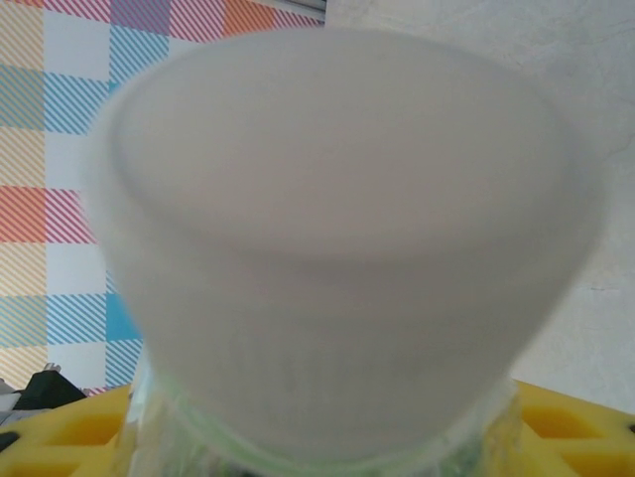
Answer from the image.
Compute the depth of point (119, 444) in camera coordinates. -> approximately 2.4 in
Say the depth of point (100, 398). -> approximately 2.9 in
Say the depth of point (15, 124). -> approximately 22.5 in
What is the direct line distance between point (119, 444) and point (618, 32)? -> approximately 13.4 in
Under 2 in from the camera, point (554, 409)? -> no
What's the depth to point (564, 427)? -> approximately 2.6 in
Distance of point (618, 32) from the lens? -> approximately 9.9 in
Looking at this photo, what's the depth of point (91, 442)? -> approximately 2.7 in
